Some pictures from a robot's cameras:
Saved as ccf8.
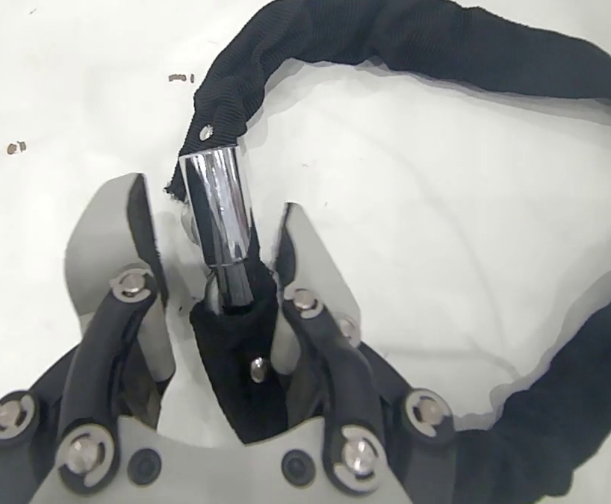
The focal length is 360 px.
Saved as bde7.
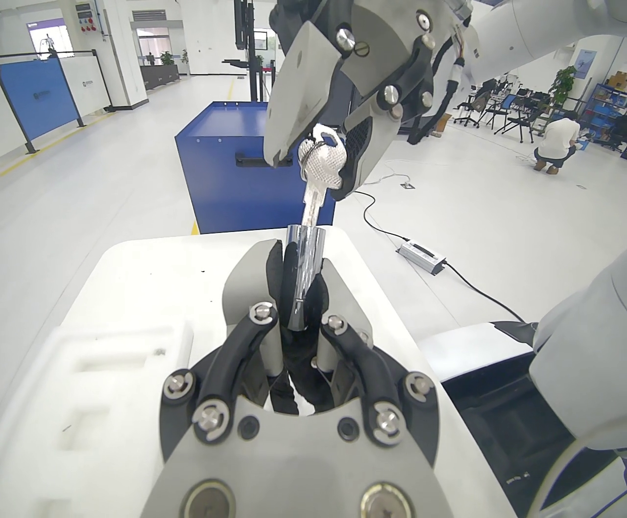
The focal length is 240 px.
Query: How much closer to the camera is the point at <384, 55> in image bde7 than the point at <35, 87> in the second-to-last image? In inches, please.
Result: 0.9
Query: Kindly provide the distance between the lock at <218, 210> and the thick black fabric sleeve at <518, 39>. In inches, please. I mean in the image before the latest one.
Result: 5.2
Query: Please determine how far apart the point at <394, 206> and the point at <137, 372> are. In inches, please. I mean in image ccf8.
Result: 4.3
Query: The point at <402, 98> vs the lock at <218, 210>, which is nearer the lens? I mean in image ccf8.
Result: lock at <218, 210>
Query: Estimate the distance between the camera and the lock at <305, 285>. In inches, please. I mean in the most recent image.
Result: 4.2
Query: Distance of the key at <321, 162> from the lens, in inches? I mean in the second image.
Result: 4.2
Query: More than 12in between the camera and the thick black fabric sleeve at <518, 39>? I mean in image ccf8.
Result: No.
